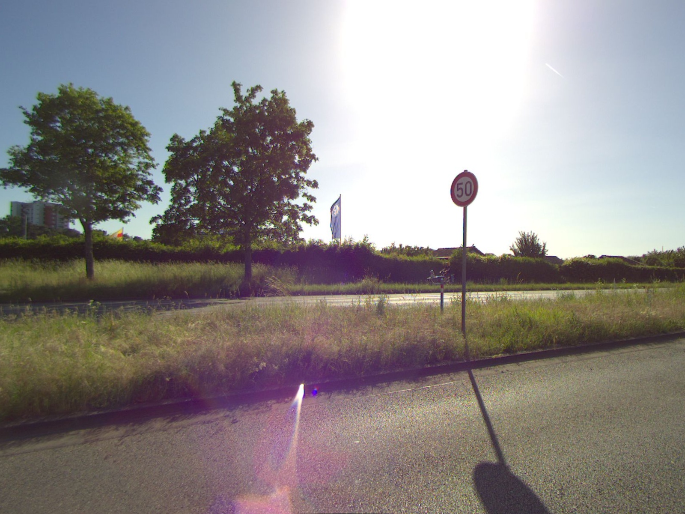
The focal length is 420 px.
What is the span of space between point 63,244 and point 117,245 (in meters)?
3.73

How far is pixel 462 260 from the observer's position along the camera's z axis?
123ft

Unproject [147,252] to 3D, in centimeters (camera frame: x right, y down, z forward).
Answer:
(-1652, -33, 3609)

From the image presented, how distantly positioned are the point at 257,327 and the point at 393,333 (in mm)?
2006

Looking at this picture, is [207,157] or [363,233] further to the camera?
[363,233]

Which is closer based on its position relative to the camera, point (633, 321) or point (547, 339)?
point (547, 339)

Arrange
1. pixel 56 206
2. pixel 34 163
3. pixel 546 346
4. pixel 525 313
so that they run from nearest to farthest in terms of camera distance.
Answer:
pixel 546 346, pixel 525 313, pixel 34 163, pixel 56 206

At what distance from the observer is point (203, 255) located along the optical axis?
3891 cm

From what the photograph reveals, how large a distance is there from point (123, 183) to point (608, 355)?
22816 mm

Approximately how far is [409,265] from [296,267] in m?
9.35

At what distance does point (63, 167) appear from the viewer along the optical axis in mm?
21333

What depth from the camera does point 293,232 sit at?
30.6 m

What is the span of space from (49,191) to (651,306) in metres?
28.3

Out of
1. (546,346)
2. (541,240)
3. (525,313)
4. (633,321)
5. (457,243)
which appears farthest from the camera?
(541,240)

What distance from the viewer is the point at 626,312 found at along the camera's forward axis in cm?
908

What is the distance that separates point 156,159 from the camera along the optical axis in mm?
25019

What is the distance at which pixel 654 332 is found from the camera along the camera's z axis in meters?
9.11

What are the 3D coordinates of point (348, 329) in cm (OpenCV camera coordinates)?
(11, 111, 670)

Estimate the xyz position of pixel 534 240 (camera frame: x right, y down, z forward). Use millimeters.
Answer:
(21722, -1764, 47163)

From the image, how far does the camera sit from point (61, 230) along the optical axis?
33767 mm

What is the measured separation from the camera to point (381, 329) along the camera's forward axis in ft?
20.9

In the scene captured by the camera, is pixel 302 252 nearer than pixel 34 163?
No

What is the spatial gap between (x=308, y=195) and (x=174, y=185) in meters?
8.61
